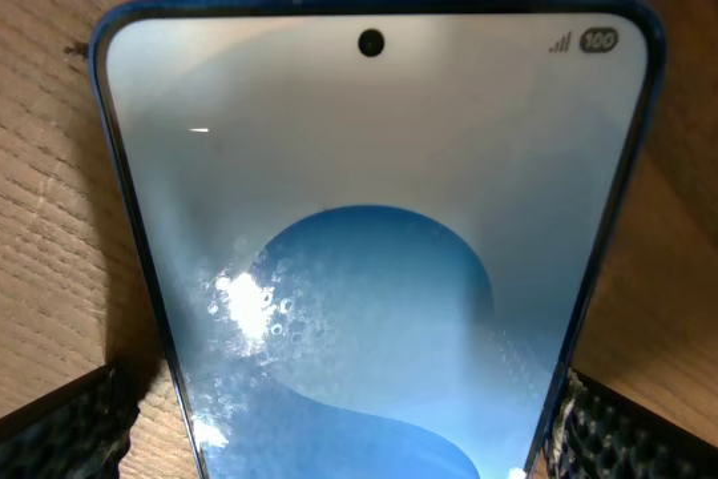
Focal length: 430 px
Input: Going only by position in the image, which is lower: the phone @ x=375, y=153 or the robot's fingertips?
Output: The robot's fingertips
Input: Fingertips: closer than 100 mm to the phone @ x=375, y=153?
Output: Yep
